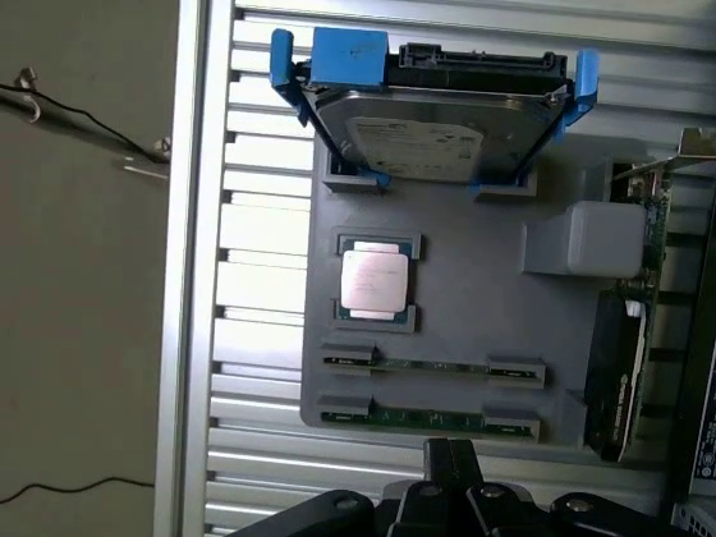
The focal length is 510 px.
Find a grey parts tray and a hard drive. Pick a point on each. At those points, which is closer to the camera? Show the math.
Grey parts tray: at (513, 319), depth ≈ 33.6 cm
Hard drive: at (435, 127), depth ≈ 21.5 cm
Compare the depths: 21.5 < 33.6
Answer: hard drive
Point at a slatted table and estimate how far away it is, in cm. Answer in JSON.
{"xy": [257, 155], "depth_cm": 34.3}
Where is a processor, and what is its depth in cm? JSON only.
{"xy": [375, 281], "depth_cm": 32.3}
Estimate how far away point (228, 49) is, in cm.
33.6
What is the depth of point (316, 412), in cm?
32.6
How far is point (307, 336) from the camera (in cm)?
34.4
